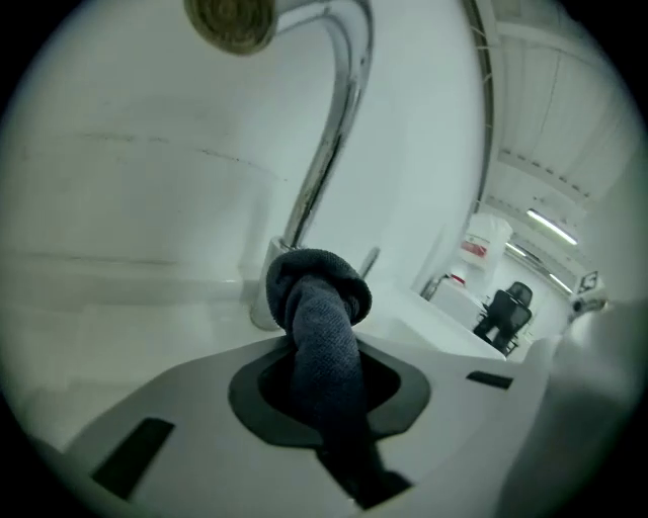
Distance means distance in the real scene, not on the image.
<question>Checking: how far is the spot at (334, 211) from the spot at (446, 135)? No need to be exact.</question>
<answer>about 546 mm</answer>
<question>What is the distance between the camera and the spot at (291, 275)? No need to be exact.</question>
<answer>about 94 mm</answer>
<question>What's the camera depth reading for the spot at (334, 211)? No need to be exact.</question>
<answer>about 246 mm</answer>
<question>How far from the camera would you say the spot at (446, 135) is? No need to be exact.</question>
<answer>about 362 mm</answer>
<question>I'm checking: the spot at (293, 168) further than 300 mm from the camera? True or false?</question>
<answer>false</answer>
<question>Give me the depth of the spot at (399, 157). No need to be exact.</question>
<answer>about 277 mm</answer>
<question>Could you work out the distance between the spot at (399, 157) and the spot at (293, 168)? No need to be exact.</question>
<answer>about 247 mm</answer>
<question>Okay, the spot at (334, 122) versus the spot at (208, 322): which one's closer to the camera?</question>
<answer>the spot at (334, 122)</answer>
